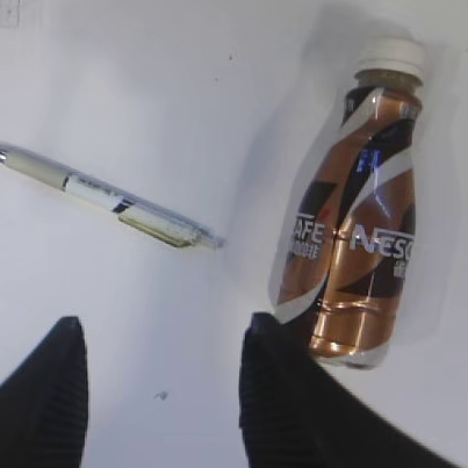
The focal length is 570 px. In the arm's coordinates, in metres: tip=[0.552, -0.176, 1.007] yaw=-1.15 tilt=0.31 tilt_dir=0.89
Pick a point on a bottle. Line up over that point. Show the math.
Bottle: at (353, 232)
Spot straight below the gripper: (205, 198)
Gap right in the image ~ 0.073 m
Gap up in the image ~ -0.009 m
Image right, in the arm's axes = (cos(yaw), sin(yaw)) = (cos(-1.15), sin(-1.15)) = (0.408, -0.913)
Image up, in the arm's axes = (-sin(yaw), cos(yaw)) = (0.913, 0.408)
Move = gap right * image right + gap up * image up = 0.073 * (0.408, -0.913) + (-0.009) * (0.913, 0.408) = (0.022, -0.070) m
Goal = tip + move = (0.552, -0.176) + (0.022, -0.070) = (0.574, -0.246) m
Length of the move = sqrt(0.022**2 + (-0.070)**2) = 0.073 m
Lined up to begin with (within 0.02 m)? 0.073 >= 0.02, so no
